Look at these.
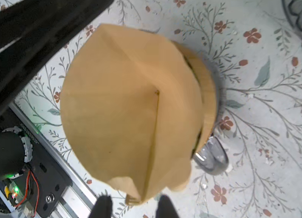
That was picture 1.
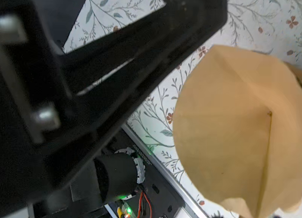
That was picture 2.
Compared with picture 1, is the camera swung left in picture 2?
yes
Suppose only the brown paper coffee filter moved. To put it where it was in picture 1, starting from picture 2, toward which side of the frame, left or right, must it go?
left
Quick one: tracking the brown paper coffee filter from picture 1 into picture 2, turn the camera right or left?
right
